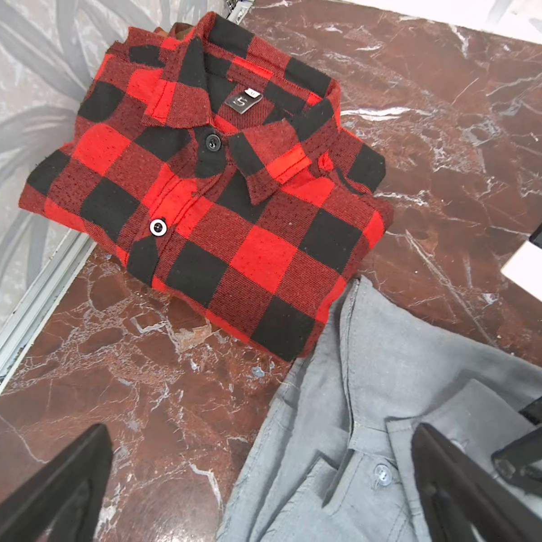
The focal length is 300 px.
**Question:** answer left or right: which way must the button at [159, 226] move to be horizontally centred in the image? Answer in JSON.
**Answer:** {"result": "right"}

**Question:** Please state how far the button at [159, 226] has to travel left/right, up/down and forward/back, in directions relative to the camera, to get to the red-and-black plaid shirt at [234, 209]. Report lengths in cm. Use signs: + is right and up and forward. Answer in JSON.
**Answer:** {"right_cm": 5.6, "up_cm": 1.4, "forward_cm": 0.8}

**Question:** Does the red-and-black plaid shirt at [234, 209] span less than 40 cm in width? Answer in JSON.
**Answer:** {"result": true}

